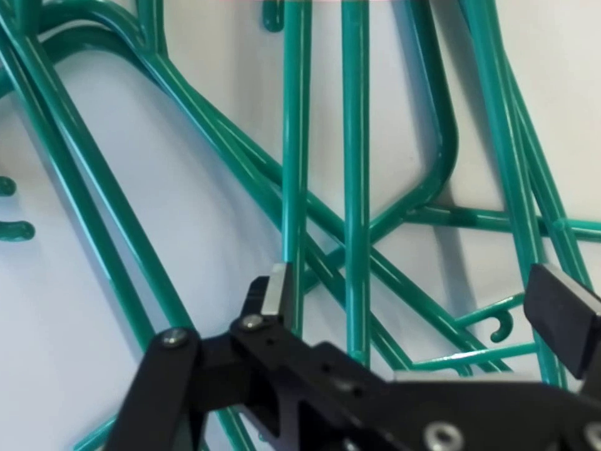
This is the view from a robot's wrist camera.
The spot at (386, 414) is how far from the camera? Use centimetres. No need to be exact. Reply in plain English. From the lens, the spot at (386, 414) is about 8 cm away.
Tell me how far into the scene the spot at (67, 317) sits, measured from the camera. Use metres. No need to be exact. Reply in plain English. From where the picture was taken, the spot at (67, 317) is about 0.22 m away.
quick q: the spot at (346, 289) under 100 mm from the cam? No
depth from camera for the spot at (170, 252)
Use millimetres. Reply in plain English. The camera is separated from the spot at (170, 252) by 200 mm.
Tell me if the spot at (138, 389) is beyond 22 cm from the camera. No
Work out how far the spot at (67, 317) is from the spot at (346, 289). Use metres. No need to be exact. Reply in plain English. From the spot at (67, 317) to the spot at (346, 289) it is 0.14 m.
